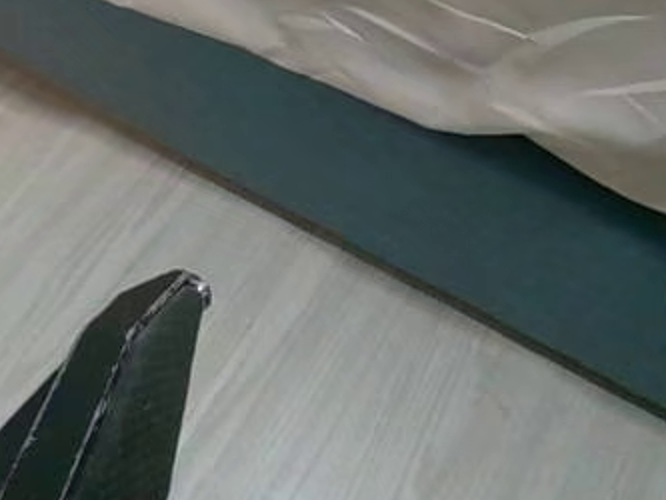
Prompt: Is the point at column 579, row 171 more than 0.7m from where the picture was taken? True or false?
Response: false

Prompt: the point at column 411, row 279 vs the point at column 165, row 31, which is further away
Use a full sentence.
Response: Between the point at column 411, row 279 and the point at column 165, row 31, the more distant from the lens is the point at column 411, row 279.

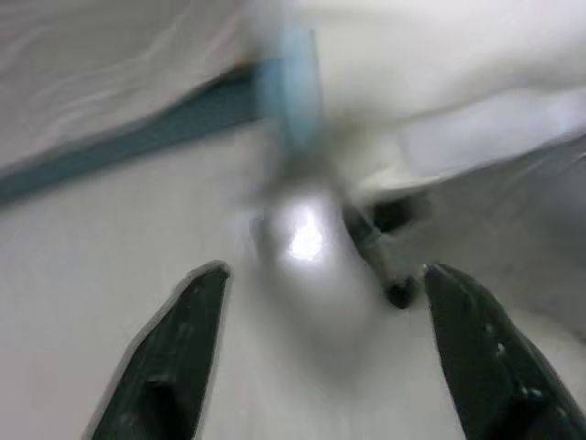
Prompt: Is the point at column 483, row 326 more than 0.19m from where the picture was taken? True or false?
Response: false

